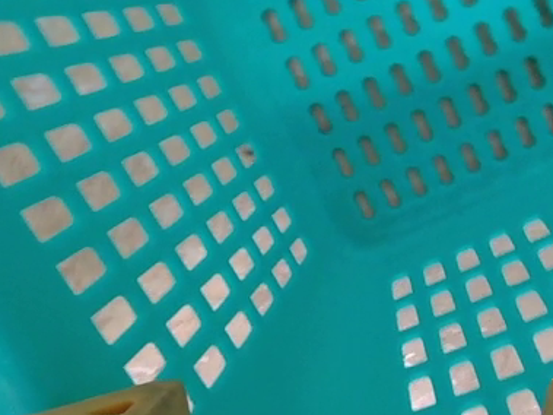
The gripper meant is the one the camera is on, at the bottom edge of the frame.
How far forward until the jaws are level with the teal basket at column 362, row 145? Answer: around 134 millimeters
